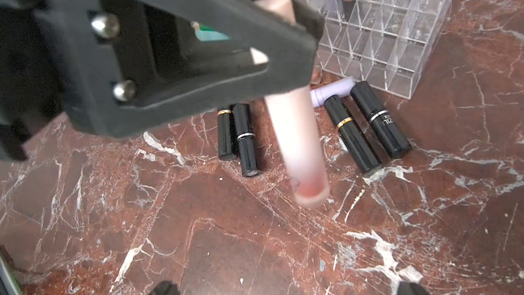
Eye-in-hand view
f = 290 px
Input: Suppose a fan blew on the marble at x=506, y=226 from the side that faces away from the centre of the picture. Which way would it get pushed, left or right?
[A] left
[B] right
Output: A
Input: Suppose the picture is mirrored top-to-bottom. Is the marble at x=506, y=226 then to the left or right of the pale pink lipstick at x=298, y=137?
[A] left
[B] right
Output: B
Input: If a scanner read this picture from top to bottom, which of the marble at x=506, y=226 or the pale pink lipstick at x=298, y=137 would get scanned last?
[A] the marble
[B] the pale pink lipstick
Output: A
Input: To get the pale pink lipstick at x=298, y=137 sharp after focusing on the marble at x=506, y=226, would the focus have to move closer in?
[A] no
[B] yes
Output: B
